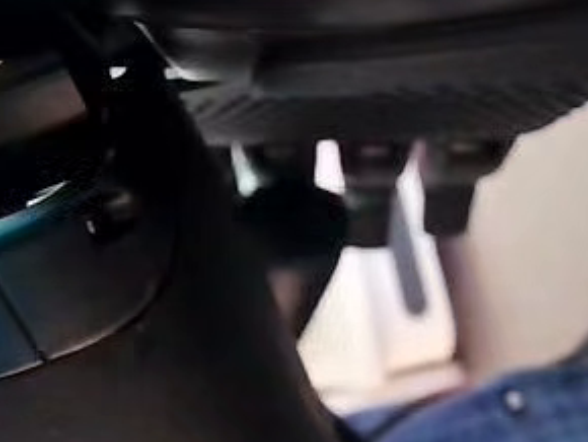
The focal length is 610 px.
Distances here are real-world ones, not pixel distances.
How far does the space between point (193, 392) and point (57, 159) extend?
25 millimetres

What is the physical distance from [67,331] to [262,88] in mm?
31

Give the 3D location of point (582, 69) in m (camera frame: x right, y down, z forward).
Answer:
(0.027, -0.013, 0.060)

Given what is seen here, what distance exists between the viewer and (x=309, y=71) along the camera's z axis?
2.46 inches

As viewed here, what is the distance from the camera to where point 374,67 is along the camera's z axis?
0.202 feet

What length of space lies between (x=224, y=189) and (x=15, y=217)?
21 mm

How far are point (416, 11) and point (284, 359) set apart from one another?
0.114 feet

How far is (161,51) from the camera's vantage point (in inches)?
2.44

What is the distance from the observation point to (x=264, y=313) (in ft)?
0.21

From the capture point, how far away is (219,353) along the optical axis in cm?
5.7

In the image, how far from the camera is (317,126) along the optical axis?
0.09 metres

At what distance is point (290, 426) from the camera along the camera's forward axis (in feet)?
0.20

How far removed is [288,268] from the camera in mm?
127

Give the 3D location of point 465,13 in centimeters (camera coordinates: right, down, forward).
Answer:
(1.4, -1.7, 5.4)

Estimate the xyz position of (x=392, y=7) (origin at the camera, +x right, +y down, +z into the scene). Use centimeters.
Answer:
(0.8, -1.7, 5.3)

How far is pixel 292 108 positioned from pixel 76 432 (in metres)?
0.05

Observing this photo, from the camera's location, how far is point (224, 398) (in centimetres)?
5.8

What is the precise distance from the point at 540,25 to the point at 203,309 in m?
0.04
